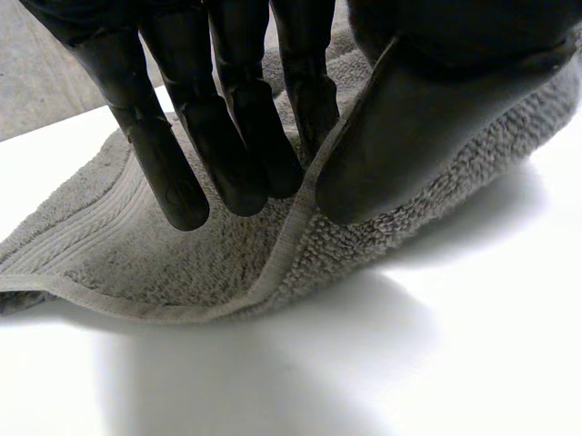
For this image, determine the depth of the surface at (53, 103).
593 mm.
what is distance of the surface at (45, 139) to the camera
518 mm.
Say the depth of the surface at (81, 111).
622 mm.
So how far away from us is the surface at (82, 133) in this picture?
500 mm.
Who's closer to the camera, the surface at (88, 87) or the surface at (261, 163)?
The surface at (261, 163).
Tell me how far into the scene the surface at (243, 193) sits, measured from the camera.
124 mm.
